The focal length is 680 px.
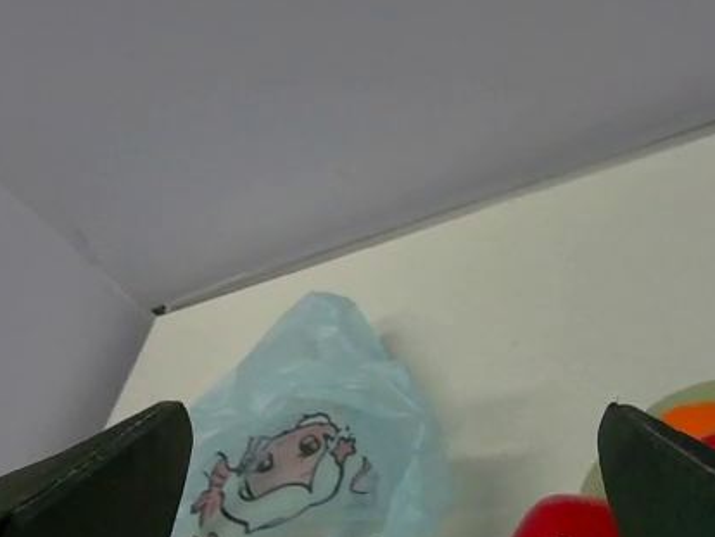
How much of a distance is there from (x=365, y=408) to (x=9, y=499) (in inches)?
15.30

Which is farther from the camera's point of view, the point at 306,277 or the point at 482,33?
the point at 306,277

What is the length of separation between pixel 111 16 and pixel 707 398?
0.685 m

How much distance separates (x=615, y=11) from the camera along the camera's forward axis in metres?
0.646

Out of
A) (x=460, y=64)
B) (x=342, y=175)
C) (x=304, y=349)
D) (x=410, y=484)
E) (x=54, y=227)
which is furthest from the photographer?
(x=54, y=227)

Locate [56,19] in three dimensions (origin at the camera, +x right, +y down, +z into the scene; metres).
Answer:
(-0.325, -0.267, 0.769)

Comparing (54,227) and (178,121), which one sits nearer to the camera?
(178,121)

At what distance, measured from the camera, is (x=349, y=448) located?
64.3cm

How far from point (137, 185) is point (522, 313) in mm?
567

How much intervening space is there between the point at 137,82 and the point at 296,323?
0.388 metres

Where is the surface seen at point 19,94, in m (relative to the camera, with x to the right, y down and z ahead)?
(-0.408, -0.210, 0.858)

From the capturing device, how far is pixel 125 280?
1.112m

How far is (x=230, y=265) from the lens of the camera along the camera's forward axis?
1.034 meters

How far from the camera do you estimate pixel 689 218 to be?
60.9 cm

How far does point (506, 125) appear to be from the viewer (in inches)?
30.00

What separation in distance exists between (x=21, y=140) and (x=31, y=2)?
0.719ft

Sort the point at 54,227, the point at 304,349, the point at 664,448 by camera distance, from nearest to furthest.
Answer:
the point at 664,448
the point at 304,349
the point at 54,227

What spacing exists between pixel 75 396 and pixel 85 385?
0.023m

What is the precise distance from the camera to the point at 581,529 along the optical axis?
34.3 cm

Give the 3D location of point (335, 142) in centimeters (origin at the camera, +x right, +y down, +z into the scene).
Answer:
(-2.5, -14.9, 82.7)

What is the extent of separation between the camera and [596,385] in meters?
0.543

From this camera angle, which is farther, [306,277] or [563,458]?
[306,277]

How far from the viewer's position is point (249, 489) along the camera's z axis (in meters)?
0.680
